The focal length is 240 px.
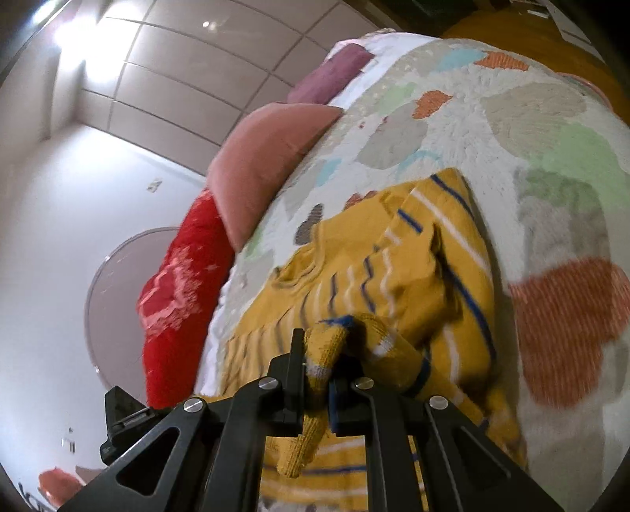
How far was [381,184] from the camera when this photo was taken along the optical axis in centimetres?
25.7

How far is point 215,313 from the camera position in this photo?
2.053ft

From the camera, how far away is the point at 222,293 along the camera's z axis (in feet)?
2.101

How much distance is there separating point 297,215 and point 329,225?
0.540ft

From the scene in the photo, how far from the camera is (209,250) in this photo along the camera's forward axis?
0.679 meters

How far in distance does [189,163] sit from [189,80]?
0.901 m

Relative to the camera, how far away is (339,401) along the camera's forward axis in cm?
7.4

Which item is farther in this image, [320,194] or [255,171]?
[255,171]

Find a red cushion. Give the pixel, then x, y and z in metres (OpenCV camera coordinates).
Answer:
(180, 292), at (-0.375, 0.060, 0.626)

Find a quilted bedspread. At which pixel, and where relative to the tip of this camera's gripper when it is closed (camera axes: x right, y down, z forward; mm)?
(464, 129), offset (150, -175, 42)

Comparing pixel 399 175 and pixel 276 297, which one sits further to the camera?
pixel 276 297

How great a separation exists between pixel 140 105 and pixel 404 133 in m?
2.469

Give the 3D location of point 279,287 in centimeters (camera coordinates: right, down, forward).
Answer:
(-4.5, 2.3, 34.3)

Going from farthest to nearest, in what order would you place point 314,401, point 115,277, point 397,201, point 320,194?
point 115,277
point 320,194
point 397,201
point 314,401

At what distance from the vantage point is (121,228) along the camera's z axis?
1.481m

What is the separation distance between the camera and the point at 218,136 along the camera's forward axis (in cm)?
186.4

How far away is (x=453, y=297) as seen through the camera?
12.0 centimetres

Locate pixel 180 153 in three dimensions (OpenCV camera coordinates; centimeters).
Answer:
(-129.4, -117.9, 194.9)

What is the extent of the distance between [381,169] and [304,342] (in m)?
0.239
